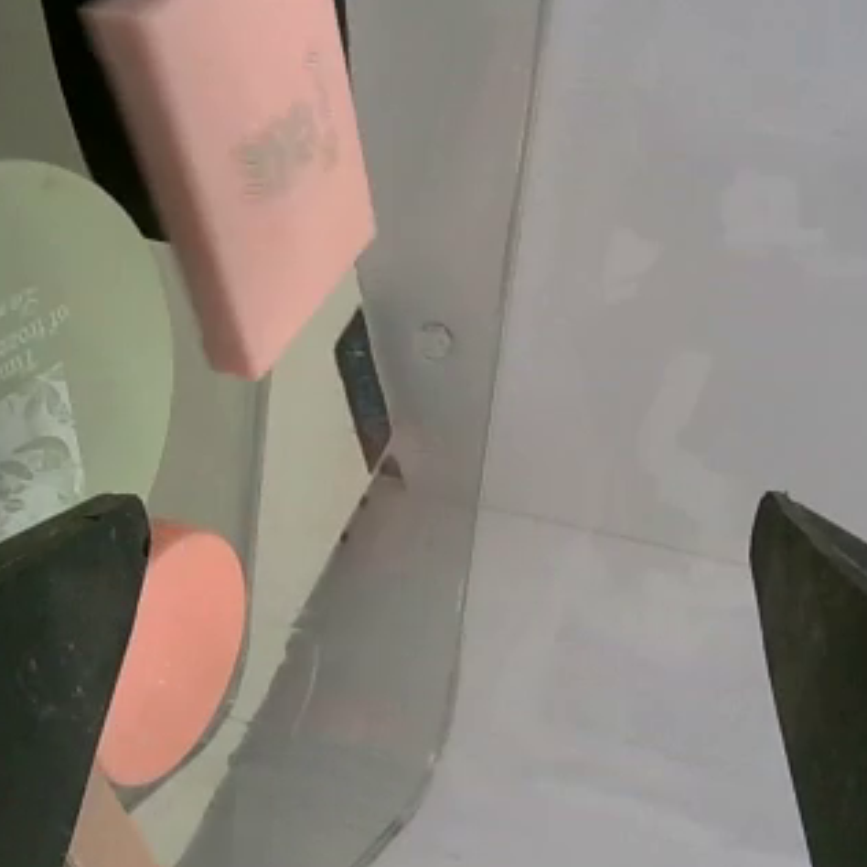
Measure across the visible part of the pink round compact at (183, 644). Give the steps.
Real size ≈ 5.4 cm
Edges: (152, 782), (209, 533)
Size in the image = √((209 − 152)² + (782 − 533)²) = 255 px
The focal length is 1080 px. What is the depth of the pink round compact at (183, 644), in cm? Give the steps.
Depth = focal length × real size ÷ size in the image = 1080 × 5.4 ÷ 255 = 22.9 cm
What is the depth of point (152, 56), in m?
0.171
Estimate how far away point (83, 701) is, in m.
0.128
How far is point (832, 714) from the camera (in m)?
0.116
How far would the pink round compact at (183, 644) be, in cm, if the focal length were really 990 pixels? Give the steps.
Depth = focal length × real size ÷ size in the image = 990 × 5.4 ÷ 255 = 21.0 cm
